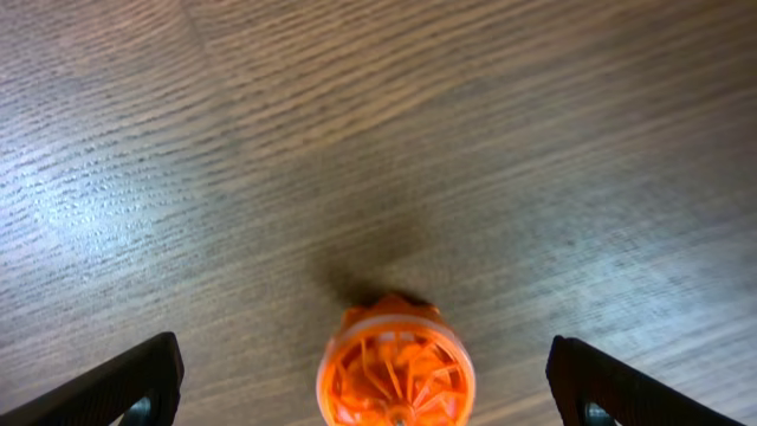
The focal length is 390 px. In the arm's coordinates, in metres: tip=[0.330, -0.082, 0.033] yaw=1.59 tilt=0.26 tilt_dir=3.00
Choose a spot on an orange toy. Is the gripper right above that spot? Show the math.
Orange toy: at (395, 372)
Going straight down, the gripper lands at: (369, 285)
Offset right in the picture ≈ 0.008 m
Offset up in the picture ≈ -0.018 m
Picture right, in the arm's axes = (cos(yaw), sin(yaw)) = (cos(1.59), sin(1.59)) = (-0.019, 1.000)
Picture up, in the arm's axes = (-sin(yaw), cos(yaw)) = (-1.000, -0.019)
Move = offset right × picture right + offset up × picture up = 0.008 × (-0.019, 1.000) + (-0.018) × (-1.000, -0.019) = (0.018, 0.008) m
Target = tip + move = (0.330, -0.082) + (0.018, 0.008) = (0.348, -0.074) m
Distance to move = √(0.018² + 0.008²) = 0.01970 m
Lined up (within 0.02 m)? 0.01970 < 0.02, so yes
